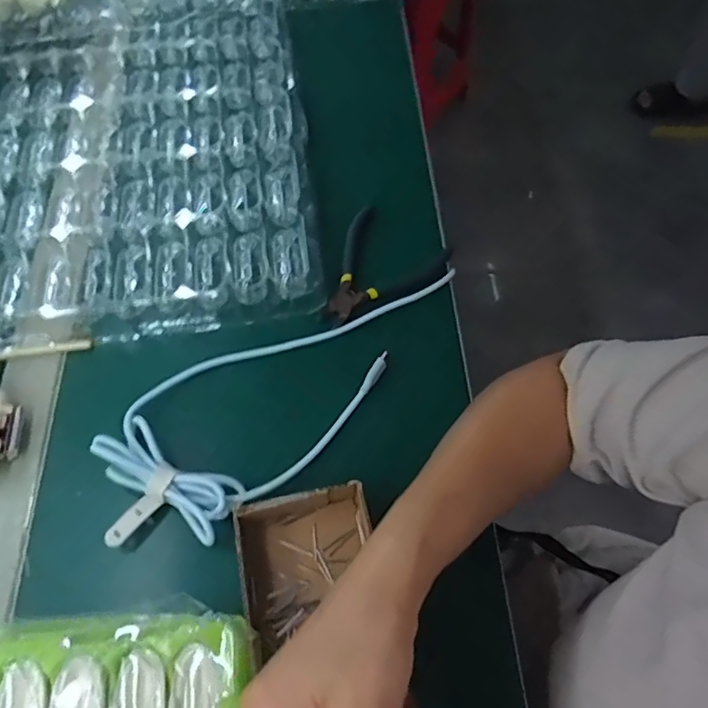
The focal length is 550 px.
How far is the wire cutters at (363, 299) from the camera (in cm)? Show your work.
Edge pixels: (326, 315), (451, 250)
True size ≈ 11.5 cm
Size in the image = √((451 − 326)² + (315 − 250)²) = 141 px
Depth = focal length × true size ÷ size in the image = 550 × 11.5 ÷ 141 = 44.9 cm
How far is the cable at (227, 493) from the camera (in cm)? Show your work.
Edge pixels: (112, 547), (452, 269)
True size ≈ 30.9 cm
Size in the image = √((452 − 112)² + (547 − 269)²) = 439 px
Depth = focal length × true size ÷ size in the image = 550 × 30.9 ÷ 439 = 38.7 cm
